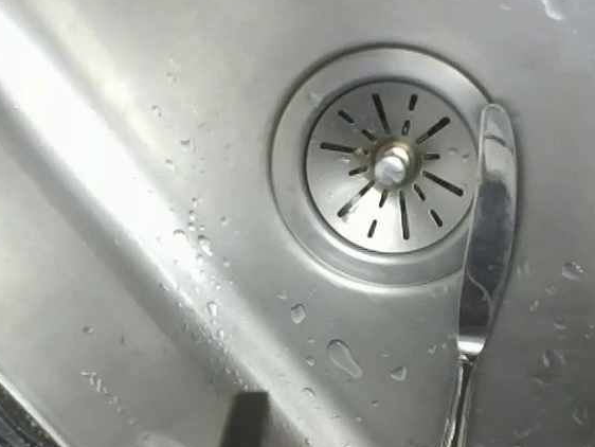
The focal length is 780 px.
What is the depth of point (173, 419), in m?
0.356
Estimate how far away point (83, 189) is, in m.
0.373
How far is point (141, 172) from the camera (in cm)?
38.1
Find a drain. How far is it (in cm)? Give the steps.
Position in the image: (372, 147)
Opposite edges: (357, 278), (390, 48)
Span in pixels = √((390 - 357)² + (278 - 48)²) = 232 px
Physical span ≈ 10.9 cm
Depth = focal length × physical span / span in pixels = 780 × 10.9 / 232 = 36.6 cm
